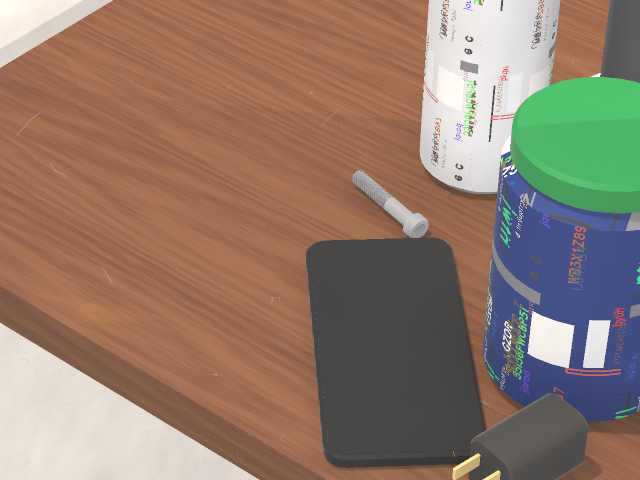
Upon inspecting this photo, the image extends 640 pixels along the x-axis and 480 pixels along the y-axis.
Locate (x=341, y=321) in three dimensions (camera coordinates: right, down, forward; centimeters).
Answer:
(1.0, 3.9, 91.7)

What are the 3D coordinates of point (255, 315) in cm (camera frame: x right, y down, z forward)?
(-3.1, 3.6, 93.2)

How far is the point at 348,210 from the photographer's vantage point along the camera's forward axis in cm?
99.6

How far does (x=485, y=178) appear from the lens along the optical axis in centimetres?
99.4

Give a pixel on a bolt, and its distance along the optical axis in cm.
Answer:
(392, 206), 98.4 cm

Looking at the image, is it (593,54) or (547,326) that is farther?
(593,54)

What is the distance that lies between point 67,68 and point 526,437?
396 millimetres

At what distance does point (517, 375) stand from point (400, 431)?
0.06 metres

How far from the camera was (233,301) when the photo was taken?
3.081 ft

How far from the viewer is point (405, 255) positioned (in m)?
0.96

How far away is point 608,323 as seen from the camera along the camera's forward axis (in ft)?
2.73

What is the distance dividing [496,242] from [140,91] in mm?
297

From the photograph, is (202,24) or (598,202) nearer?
(598,202)

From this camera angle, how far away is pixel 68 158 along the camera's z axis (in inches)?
40.40

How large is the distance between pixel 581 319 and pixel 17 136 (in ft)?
1.17

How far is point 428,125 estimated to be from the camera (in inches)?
39.25

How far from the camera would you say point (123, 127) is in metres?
1.05

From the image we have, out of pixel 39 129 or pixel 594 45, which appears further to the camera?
pixel 594 45
